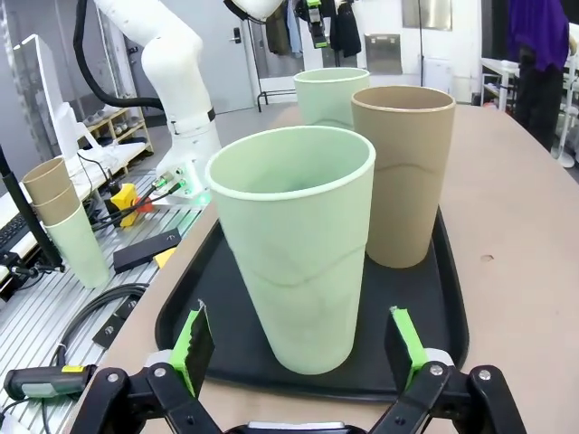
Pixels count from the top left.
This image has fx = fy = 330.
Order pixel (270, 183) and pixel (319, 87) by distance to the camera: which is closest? pixel (270, 183)
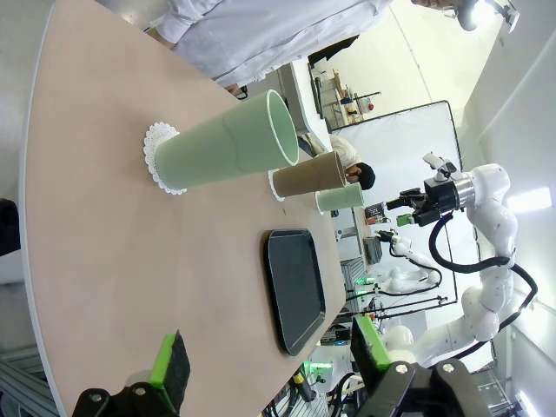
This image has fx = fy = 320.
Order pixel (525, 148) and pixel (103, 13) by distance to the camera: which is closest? pixel (103, 13)
